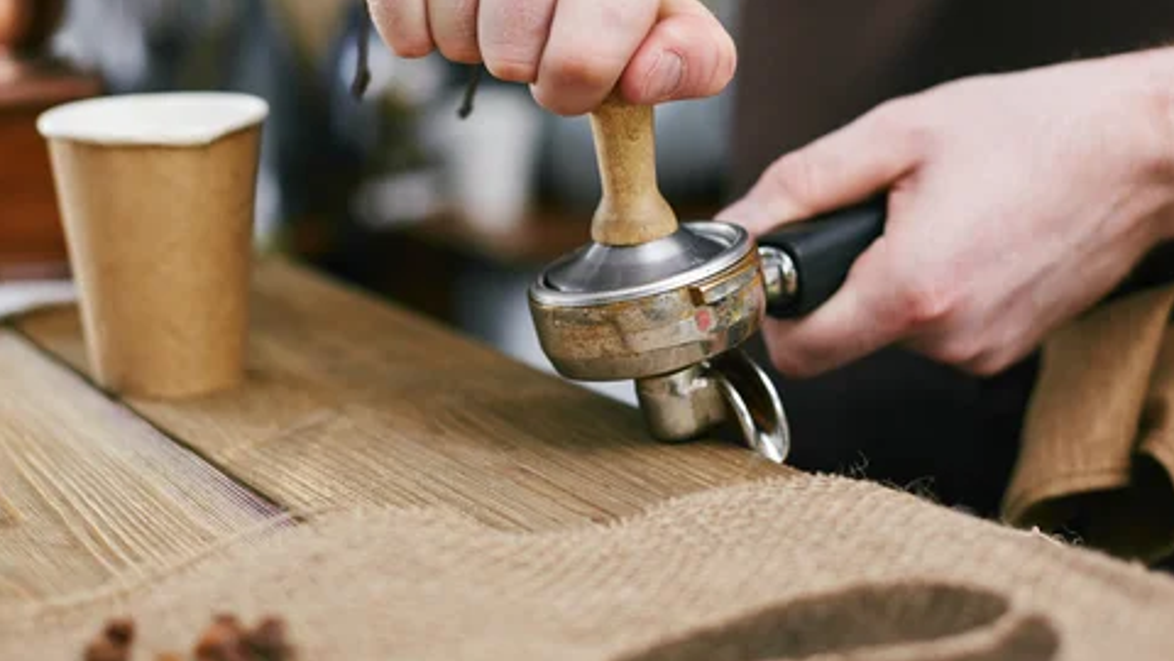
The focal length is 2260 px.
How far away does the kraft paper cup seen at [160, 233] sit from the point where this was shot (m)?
about 0.803 m

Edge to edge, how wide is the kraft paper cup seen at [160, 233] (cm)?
about 6.5 cm

